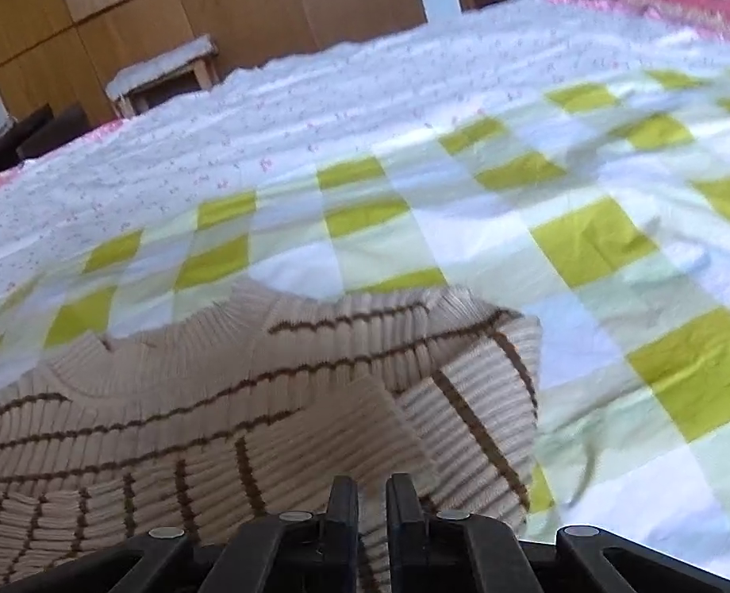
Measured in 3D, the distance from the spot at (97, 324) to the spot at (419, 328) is 247 mm.
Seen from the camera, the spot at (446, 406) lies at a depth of 213 mm.
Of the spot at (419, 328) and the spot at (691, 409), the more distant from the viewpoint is the spot at (419, 328).
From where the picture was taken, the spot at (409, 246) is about 354 mm away.
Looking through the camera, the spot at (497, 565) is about 76 mm away.
